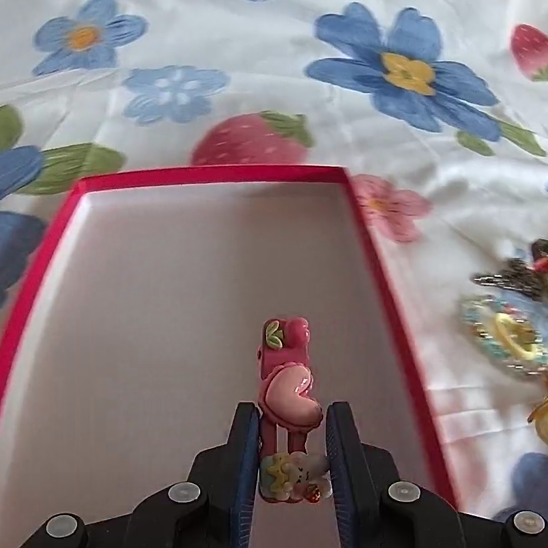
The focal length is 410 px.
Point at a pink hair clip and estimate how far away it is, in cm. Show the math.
Pixel: (292, 475)
Opposite edges: (261, 410), (322, 409)
Apparent size = √((322 - 261)² + (410 - 409)²) = 61 px
Real size ≈ 1.8 cm
Depth = focal length × real size / apparent size = 410 × 1.8 / 61 = 12.1 cm
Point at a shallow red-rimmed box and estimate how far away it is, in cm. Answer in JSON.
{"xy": [122, 367], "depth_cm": 21.0}
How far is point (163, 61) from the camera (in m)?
0.404
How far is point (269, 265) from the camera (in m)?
0.268
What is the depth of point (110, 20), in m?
0.380
